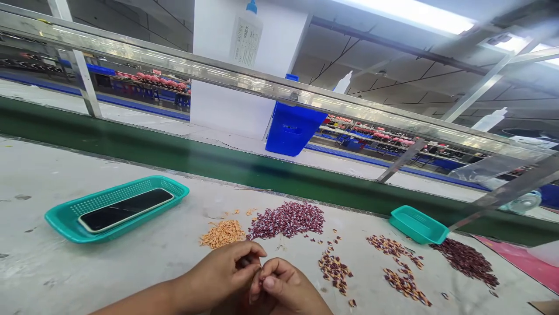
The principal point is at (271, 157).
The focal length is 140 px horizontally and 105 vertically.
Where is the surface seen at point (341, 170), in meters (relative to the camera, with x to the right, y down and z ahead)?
(0.524, 0.128, 1.047)

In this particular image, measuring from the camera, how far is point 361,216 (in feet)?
1.901

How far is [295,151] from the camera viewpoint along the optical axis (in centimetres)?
108.2

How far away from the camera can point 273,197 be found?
542 millimetres

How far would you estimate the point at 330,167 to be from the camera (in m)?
1.029

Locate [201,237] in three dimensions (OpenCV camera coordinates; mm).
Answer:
(-173, 261, 342)

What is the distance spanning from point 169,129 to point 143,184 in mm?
726

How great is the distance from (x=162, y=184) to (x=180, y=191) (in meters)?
0.086

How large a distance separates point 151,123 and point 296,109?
103.5cm

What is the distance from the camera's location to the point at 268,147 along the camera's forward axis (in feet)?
3.433

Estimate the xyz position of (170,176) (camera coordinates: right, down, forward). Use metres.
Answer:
(-0.388, 0.096, 0.532)

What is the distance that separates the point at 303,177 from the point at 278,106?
60.3 cm

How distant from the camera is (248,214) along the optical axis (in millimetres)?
441

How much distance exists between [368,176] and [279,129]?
840mm

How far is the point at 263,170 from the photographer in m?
0.838

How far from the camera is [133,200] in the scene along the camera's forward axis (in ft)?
2.479

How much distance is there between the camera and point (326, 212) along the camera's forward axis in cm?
54.3
